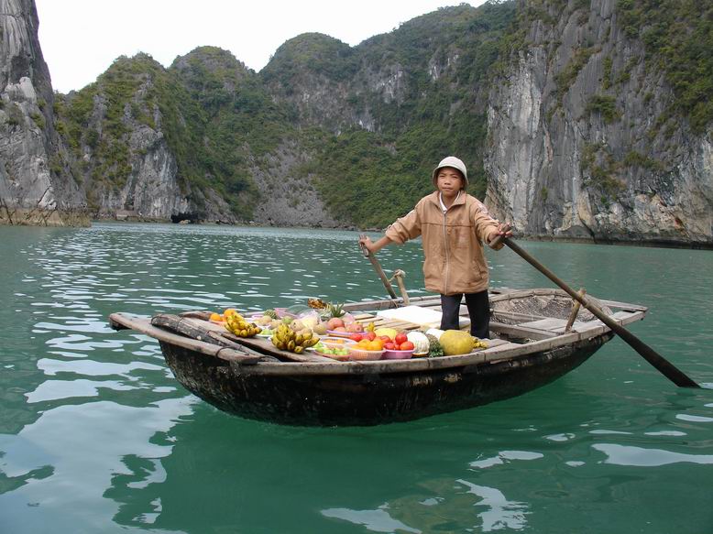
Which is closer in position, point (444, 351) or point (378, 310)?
point (444, 351)

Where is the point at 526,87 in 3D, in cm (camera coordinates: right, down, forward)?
(1919, -2027, 6538)

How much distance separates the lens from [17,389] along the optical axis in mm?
5344

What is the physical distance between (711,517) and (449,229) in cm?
309

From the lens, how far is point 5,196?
4412 centimetres

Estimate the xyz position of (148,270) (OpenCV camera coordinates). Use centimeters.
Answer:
(-558, 10, 1551)

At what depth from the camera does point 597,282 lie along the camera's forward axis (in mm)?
17641

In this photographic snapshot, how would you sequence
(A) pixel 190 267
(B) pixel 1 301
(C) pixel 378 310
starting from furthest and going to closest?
(A) pixel 190 267 → (B) pixel 1 301 → (C) pixel 378 310

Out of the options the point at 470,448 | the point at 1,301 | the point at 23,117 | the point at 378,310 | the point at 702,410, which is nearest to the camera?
the point at 470,448

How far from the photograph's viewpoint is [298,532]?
127 inches

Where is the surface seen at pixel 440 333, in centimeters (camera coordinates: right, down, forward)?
(78, 62, 538)

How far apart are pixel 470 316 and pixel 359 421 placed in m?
2.07

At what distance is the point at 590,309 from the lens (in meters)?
5.93

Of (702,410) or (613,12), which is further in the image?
(613,12)

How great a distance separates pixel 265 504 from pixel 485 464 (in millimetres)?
1670

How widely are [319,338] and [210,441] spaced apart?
3.83ft

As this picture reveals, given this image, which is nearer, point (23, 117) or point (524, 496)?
point (524, 496)

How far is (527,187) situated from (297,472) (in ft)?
211

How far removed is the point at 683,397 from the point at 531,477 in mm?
3055

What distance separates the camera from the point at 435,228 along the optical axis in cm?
571

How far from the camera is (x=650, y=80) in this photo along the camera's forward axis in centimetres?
5047

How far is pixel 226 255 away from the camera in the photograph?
23.5 metres

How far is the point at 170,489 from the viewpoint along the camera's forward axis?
12.1 feet
